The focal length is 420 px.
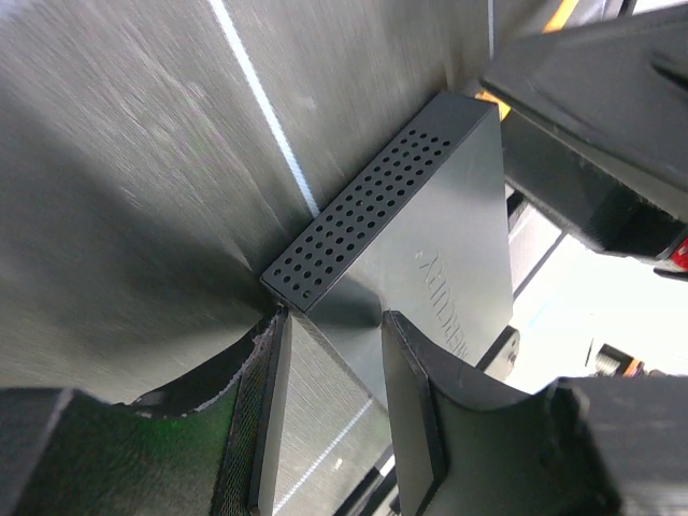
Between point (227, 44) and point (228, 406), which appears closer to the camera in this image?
point (228, 406)

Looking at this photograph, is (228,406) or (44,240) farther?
(44,240)

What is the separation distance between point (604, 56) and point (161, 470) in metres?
0.121

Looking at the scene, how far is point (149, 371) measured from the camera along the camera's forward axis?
0.124m

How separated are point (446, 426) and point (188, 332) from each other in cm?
9.3

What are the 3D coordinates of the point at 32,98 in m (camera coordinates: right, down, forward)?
(-0.059, -0.031, 0.079)

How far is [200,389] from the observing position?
0.250 feet

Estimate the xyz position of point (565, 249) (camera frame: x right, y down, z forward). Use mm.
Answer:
(200, -9, 380)

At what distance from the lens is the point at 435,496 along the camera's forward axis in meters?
0.072

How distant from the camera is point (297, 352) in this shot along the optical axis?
17.0cm

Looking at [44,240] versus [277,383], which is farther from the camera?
[277,383]

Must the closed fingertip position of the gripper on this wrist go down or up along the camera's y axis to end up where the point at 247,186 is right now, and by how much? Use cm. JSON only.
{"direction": "up", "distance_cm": 3.9}

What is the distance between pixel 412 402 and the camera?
3.32 inches

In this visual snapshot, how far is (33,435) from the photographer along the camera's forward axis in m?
0.031

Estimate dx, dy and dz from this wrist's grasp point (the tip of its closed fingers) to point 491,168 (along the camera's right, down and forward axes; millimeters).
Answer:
(60, -54, 12)

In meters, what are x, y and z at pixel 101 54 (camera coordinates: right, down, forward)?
(-0.049, -0.041, 0.084)

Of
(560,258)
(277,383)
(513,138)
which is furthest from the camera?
(560,258)

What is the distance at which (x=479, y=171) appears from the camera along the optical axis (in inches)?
6.15

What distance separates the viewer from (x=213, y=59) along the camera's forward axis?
0.099m

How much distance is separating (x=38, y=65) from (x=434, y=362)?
0.097 metres

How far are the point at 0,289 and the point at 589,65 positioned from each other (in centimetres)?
14.2

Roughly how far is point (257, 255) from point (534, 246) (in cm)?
25.2

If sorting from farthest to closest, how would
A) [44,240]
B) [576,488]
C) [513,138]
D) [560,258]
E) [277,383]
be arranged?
[560,258] → [513,138] → [277,383] → [44,240] → [576,488]

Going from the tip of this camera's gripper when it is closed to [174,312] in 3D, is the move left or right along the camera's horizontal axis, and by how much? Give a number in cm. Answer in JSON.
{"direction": "left", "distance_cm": 4.6}

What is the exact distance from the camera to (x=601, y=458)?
31 millimetres

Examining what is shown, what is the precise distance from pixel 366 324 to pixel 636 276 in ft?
1.645

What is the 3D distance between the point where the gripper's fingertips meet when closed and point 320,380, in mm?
55
